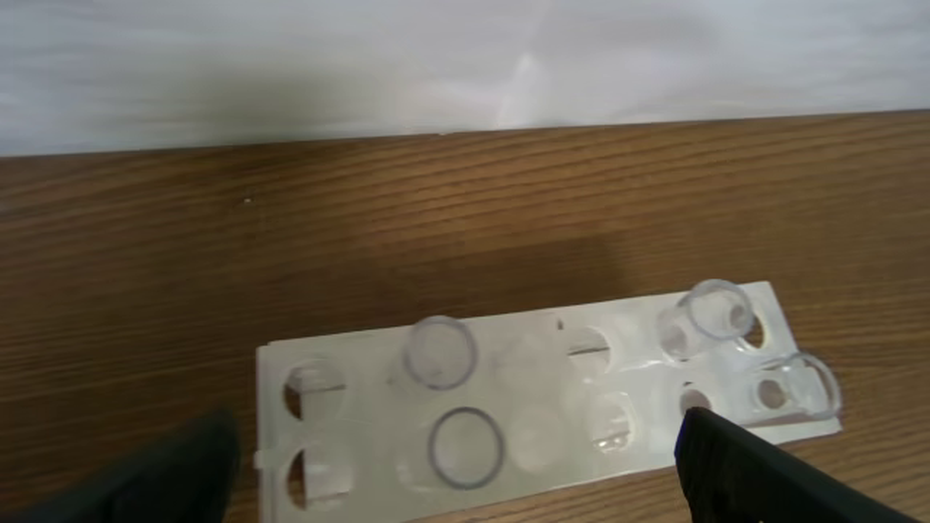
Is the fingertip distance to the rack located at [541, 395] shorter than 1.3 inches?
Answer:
no
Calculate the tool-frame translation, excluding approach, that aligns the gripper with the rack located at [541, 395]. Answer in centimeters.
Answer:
Move 2.4 centimeters to the right and 2.7 centimeters down.
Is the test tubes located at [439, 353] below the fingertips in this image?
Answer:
No.
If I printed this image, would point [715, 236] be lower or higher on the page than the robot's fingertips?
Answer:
In the image, point [715, 236] appears higher than the robot's fingertips.
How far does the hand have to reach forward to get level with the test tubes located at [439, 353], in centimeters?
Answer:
Something like 4.6 centimeters.
